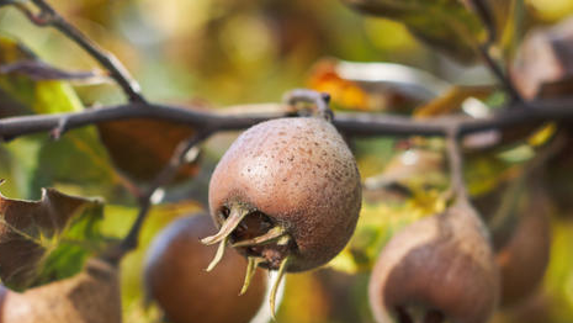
the medlar fruit near x=286, y=195, width
Use m.
Answer:
Roughly 0.034 meters.
How far does the camera sit from the medlar fruit near x=286, y=195? Use m.
Answer:
Roughly 0.277 meters.
How long is the thin twig near x=149, y=195? Use m.
Answer:
Roughly 0.043 meters.
For the leaf near x=24, y=99 and the curled leaf near x=42, y=236, which is farther from the camera?
Answer:
The leaf.
